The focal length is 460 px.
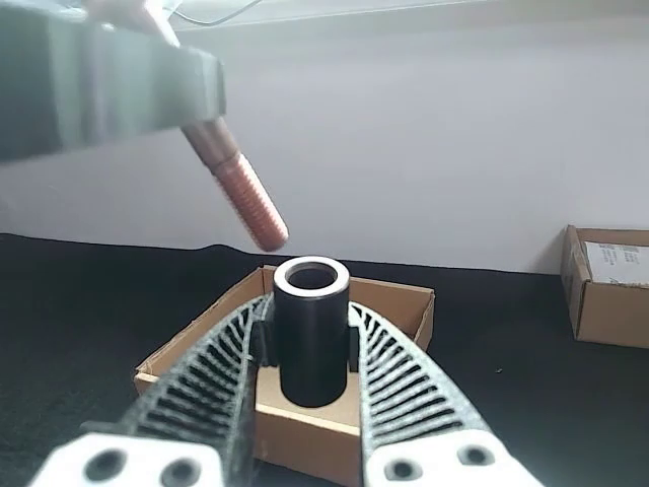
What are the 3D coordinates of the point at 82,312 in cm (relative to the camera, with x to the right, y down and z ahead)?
(-23.7, 7.6, 46.3)

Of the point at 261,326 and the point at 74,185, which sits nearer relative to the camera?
the point at 261,326

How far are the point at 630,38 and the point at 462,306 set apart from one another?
0.25 meters

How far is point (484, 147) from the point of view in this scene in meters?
0.42

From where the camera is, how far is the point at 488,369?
13.14 inches

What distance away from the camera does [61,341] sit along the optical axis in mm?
417

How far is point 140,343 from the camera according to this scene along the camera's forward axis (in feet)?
1.32

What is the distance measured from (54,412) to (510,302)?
0.38 m

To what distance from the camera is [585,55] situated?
0.37 metres

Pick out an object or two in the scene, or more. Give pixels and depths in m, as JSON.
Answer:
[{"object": "black cylindrical sleeve", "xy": [309, 346], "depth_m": 0.115}]

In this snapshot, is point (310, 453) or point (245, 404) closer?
point (245, 404)

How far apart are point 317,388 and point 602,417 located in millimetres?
244

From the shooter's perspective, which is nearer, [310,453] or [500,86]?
[310,453]

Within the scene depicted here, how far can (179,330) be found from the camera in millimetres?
415

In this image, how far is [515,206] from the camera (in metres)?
0.43

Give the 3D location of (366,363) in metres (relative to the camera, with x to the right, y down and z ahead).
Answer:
(0.010, 0.028, 0.103)

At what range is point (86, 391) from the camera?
0.35 m

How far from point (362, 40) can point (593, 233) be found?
0.27m
